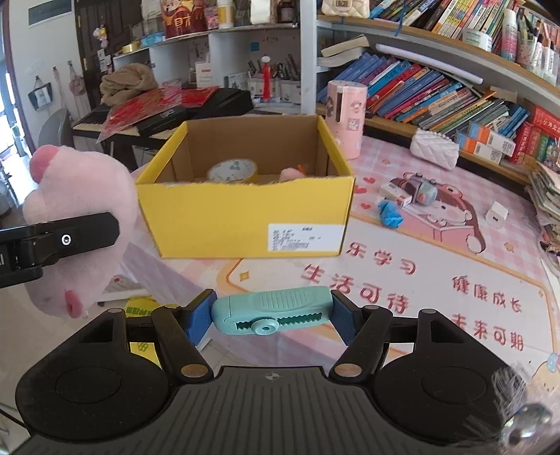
**Question:** Measure the surface at x=189, y=351 to the small robot toy located at x=422, y=188, straight line. [centimeters]
**Answer:** 44.4cm.

**Question:** Measure the blue wrapper located at x=390, y=213 to the yellow box located at x=245, y=213, straight line. [centimeters]
**Answer:** 21.9cm.

**Question:** Measure the pink canister located at x=344, y=116 to the white quilted purse located at x=434, y=148, straight line. [centimeters]
**Answer:** 23.9cm.

**Question:** Measure the surface at x=218, y=43 to the tape roll located at x=232, y=169, straight line. [centimeters]
**Answer:** 69.1cm.

**Question:** Measure the surface at x=435, y=316 to the surface at x=358, y=166, straight line. [centimeters]
**Answer:** 48.0cm.

